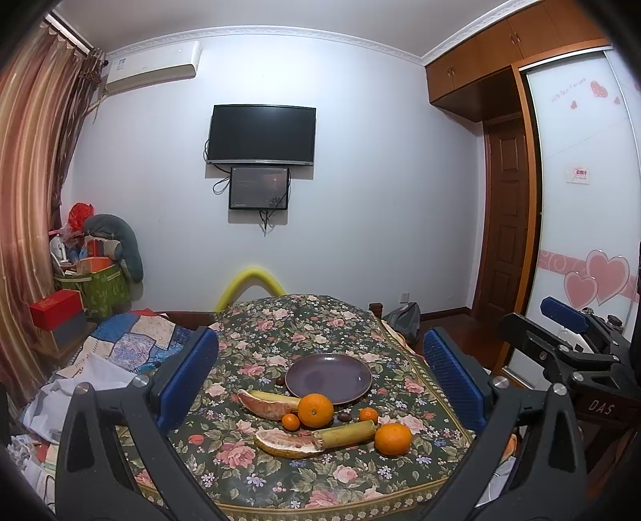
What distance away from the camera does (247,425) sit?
353mm

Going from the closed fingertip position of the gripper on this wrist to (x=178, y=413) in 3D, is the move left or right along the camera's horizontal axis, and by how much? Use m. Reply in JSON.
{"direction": "left", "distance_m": 0.054}

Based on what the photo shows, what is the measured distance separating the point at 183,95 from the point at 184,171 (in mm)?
627

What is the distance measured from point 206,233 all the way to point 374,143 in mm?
1418

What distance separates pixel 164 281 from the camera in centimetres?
155.9

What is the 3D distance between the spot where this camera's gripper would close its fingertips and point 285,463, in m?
0.321

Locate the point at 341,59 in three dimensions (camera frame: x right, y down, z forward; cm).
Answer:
(16.5, -163.8, 153.7)

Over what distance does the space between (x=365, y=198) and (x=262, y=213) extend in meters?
0.769

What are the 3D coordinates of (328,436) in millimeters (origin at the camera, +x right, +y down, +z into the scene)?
(11, 279, 312)

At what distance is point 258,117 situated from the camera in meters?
1.451

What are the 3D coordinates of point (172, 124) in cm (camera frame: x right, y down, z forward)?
(-109.5, -98.5, 136.3)

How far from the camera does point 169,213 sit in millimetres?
1489

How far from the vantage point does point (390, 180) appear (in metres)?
1.831

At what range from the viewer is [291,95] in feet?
5.011

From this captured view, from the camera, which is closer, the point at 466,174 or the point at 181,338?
the point at 181,338

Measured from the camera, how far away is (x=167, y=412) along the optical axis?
2.38 inches

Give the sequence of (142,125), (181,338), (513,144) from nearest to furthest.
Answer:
1. (181,338)
2. (142,125)
3. (513,144)

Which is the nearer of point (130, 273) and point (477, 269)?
point (130, 273)

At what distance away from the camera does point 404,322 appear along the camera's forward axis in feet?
5.542

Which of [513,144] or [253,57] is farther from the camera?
[513,144]

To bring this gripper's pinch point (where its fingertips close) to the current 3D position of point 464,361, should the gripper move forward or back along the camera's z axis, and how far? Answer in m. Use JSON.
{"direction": "back", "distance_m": 0.047}

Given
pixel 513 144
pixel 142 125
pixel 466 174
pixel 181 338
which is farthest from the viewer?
pixel 466 174

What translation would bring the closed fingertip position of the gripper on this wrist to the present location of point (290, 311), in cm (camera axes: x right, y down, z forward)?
(-11.2, 15.6, 73.7)

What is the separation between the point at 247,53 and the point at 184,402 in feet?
7.121

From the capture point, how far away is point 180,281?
159.2 cm

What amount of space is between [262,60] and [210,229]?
1379 mm

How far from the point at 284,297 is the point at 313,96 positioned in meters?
1.493
